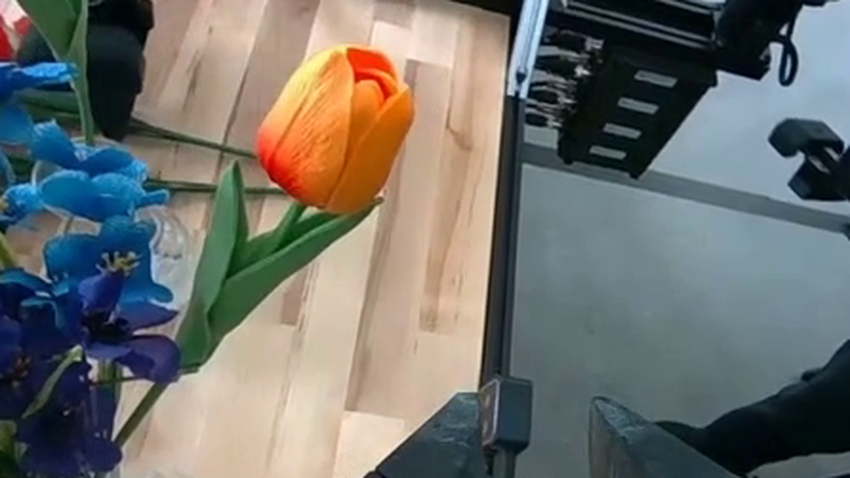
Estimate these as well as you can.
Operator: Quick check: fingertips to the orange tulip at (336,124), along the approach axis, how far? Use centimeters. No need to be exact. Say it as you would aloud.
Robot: six centimetres
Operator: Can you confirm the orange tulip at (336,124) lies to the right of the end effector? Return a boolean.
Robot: false
